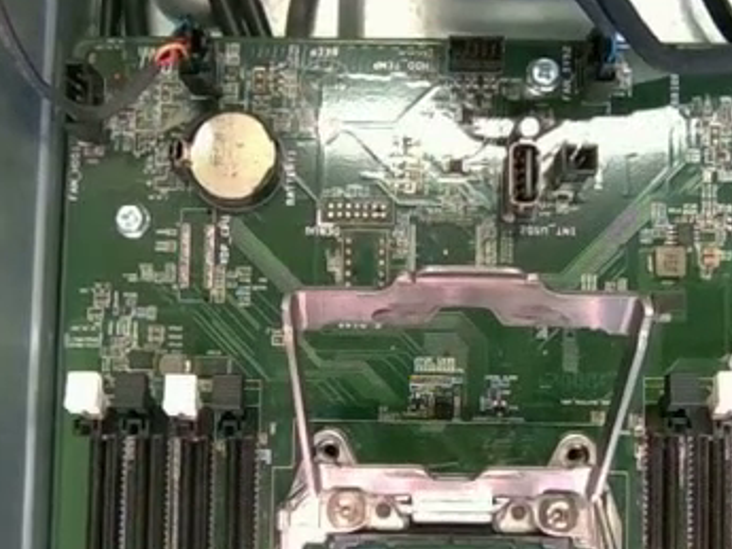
If I'm looking through this camera, how far away is pixel [136, 147]? A rough figure will do.
Relative to the camera, pixel [136, 147] sits at a depth of 20 cm.
Please determine how far apart the green circuit board at [363, 149] and pixel [136, 147] are. A rough figure will do.
A string stretched from the green circuit board at [363, 149] to pixel [136, 147] would measure 5 cm.
From where this photo was taken, how far away is the green circuit board at [363, 149]? A rough figure will do.
In this image, the depth of the green circuit board at [363, 149] is roughly 20 cm.
how far pixel [686, 145] from pixel [315, 151]
A rough figure will do.
The estimated distance from pixel [315, 151] to pixel [686, 145] is 9 cm.
